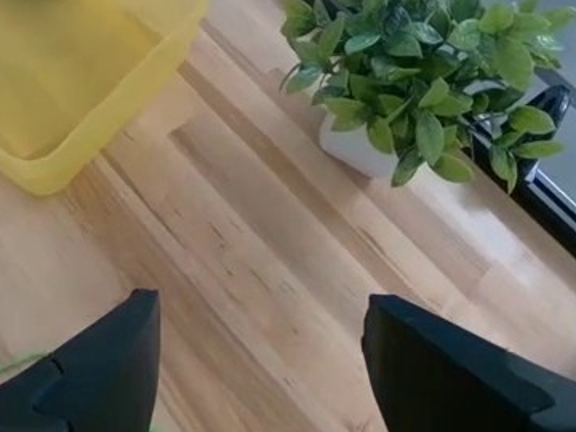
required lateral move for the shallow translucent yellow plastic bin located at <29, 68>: left
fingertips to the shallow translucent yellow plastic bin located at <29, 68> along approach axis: 29.6 cm
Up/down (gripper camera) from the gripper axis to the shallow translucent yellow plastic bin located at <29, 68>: up
